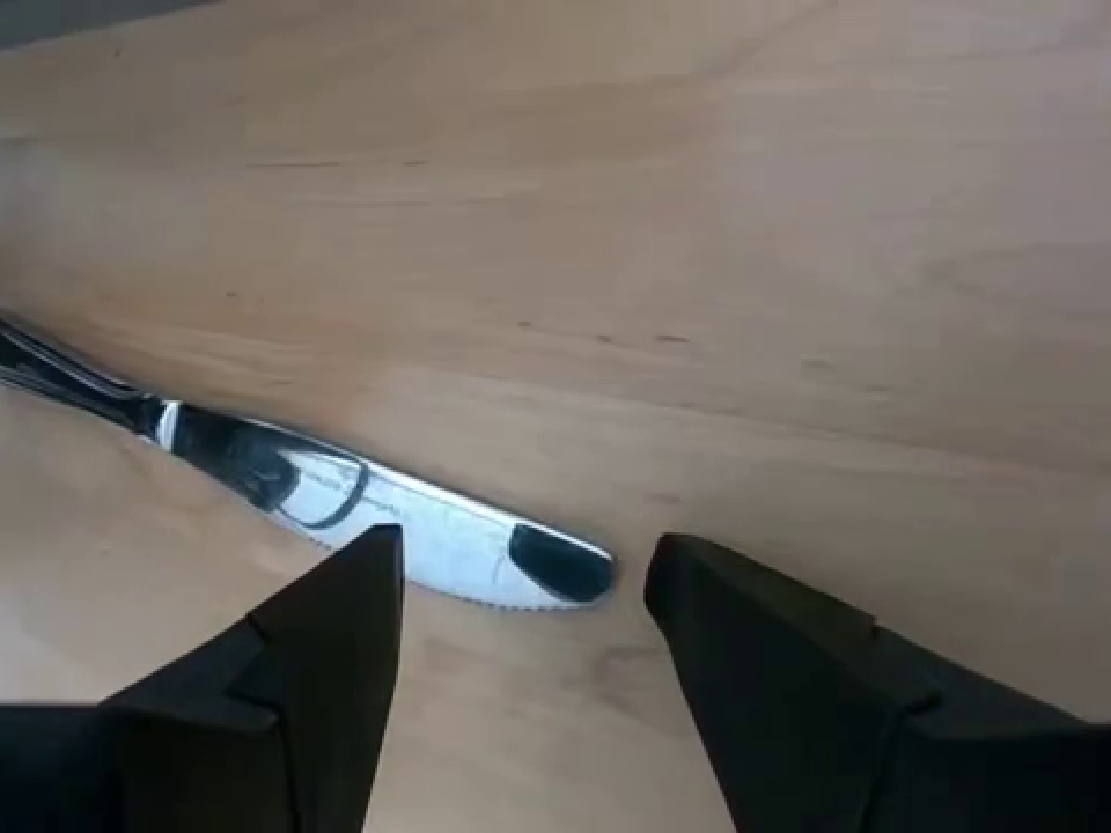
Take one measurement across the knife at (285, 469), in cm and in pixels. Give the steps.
Actual span ≈ 1.5 cm
Edges: (268, 514), (299, 434)
Span in pixels = √((299 − 268)² + (514 − 434)²) = 86 px
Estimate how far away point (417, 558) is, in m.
0.11
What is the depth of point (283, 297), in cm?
12.2
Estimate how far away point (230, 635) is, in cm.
6.9
